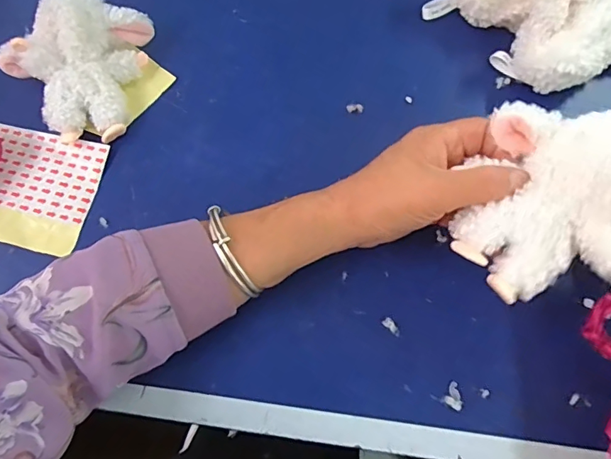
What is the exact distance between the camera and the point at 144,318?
282 mm

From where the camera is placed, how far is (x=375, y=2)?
1.473 ft

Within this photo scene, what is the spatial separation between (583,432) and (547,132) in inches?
7.67

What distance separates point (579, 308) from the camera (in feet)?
1.196

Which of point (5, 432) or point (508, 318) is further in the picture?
point (508, 318)

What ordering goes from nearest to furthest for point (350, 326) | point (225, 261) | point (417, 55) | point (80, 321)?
point (80, 321) → point (225, 261) → point (350, 326) → point (417, 55)

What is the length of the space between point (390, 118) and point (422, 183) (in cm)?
12.1

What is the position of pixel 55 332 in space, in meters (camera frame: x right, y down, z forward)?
(-0.146, 0.060, 0.265)

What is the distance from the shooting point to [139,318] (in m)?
0.282

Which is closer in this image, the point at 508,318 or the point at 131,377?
the point at 131,377

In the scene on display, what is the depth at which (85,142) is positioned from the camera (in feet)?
1.252

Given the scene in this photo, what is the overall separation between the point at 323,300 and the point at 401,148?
0.403ft

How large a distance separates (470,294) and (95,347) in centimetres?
26.1

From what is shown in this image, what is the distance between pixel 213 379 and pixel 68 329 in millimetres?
109

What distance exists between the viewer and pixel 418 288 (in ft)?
1.203

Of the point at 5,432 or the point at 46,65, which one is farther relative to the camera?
the point at 46,65

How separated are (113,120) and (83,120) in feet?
0.083

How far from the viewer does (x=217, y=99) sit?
40.1 centimetres

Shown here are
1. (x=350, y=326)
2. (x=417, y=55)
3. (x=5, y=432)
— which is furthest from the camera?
(x=417, y=55)

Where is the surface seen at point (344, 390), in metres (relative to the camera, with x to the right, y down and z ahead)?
(0.025, 0.110, 0.345)

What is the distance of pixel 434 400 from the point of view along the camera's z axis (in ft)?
1.130

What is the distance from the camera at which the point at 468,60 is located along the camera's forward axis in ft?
1.393

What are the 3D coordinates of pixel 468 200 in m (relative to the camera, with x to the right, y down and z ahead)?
(0.100, -0.019, 0.307)
